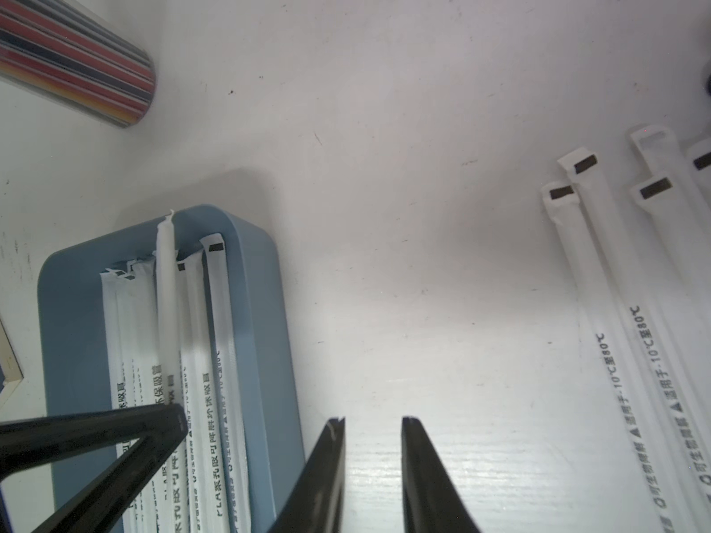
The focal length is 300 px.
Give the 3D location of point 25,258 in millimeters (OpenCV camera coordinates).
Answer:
(-305, -7, 285)

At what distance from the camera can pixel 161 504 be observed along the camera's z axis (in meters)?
0.222

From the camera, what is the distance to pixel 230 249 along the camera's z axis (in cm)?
20.4

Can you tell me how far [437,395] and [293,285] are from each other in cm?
10.5

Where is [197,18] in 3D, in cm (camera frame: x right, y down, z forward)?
(-11.7, -17.1, 22.4)

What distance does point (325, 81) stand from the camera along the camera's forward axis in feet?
0.618

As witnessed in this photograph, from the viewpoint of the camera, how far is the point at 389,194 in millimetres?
174

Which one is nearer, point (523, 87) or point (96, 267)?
point (523, 87)

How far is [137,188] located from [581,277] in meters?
0.305

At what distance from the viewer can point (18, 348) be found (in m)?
0.286

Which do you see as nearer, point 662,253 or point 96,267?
point 662,253

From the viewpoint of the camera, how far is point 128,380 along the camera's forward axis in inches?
9.46

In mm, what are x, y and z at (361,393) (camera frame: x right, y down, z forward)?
(4, 70, 177)

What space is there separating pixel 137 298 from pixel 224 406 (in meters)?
0.104

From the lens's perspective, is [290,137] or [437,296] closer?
[437,296]

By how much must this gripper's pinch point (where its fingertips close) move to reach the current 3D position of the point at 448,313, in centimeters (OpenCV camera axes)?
(4.7, -2.6, 6.7)

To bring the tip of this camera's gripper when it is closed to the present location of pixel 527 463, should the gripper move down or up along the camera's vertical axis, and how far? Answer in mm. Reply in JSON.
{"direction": "down", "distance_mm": 42}

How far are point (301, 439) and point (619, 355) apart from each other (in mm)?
176

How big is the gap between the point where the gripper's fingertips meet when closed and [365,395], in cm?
8.4

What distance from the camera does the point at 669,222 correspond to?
131mm

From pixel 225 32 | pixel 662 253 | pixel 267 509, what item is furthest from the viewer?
pixel 225 32

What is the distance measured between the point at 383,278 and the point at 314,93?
0.118 m

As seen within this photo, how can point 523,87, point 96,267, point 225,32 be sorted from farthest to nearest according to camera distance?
point 96,267 → point 225,32 → point 523,87

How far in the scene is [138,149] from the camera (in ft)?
0.792

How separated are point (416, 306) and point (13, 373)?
0.380 meters

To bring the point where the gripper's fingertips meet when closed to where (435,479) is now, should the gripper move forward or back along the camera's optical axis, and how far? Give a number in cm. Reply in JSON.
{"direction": "back", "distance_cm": 2.7}

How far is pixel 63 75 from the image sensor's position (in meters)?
0.200
